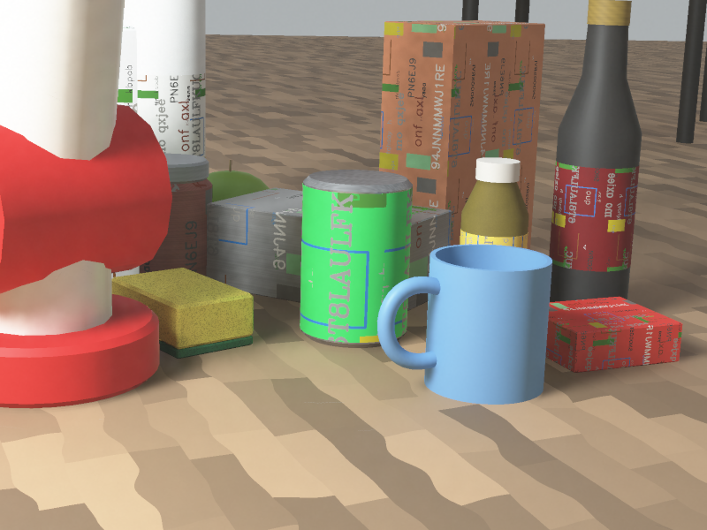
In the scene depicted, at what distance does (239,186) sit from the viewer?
997 mm

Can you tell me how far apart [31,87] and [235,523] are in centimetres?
26.6

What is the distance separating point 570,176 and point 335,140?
1.017 metres

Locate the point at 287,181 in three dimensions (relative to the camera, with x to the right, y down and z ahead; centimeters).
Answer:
(-8.1, -10.2, 144.7)

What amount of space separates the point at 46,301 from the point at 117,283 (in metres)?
0.133

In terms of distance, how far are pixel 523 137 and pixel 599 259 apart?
224mm

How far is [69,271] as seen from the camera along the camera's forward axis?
67.6 cm

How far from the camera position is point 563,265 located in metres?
0.864

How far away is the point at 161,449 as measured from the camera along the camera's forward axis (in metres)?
0.609

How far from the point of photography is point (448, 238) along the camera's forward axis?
929 millimetres

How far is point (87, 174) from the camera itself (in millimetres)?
662

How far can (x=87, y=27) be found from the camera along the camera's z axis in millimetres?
637

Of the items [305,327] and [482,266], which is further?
[305,327]

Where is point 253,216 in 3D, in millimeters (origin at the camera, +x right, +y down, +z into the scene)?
(-77, -37, 903)

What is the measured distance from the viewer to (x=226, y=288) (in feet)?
2.603

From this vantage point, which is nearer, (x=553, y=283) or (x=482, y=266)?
(x=482, y=266)

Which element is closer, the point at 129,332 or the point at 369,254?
the point at 129,332
